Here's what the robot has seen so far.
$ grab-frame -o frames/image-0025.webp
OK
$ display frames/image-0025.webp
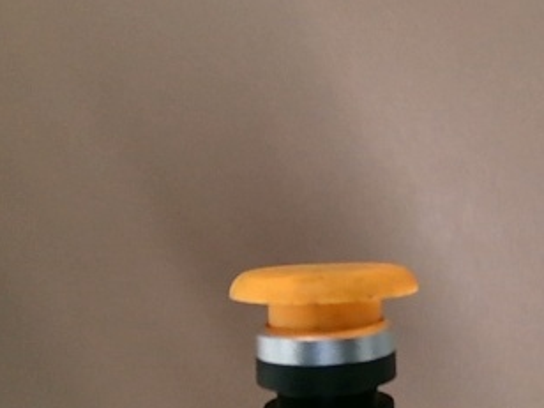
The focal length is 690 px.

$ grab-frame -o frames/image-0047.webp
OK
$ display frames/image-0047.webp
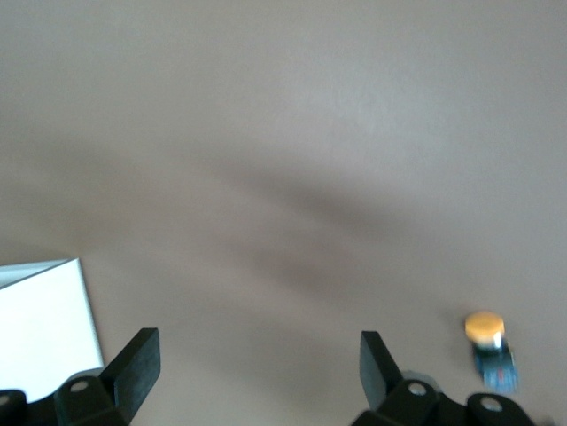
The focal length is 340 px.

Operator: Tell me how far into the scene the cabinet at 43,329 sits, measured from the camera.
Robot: It's roughly 0.415 m from the lens.
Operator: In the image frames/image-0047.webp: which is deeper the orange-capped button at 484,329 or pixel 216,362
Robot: Pixel 216,362 is further.
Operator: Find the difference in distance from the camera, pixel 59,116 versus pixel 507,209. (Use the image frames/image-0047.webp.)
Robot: Something like 0.073 m.
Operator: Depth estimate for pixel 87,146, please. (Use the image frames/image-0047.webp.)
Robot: I'd estimate 0.439 m.
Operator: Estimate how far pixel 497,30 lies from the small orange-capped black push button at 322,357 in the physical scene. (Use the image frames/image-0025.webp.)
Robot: Just about 0.287 m.
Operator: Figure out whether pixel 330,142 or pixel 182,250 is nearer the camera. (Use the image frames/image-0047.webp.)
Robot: The closer one is pixel 330,142.
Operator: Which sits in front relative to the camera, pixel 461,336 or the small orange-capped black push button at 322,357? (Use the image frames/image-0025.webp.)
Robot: The small orange-capped black push button at 322,357, I think.
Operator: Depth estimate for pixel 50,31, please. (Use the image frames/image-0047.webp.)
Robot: 0.417 m, roughly.
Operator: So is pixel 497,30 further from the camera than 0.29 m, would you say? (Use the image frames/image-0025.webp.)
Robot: yes
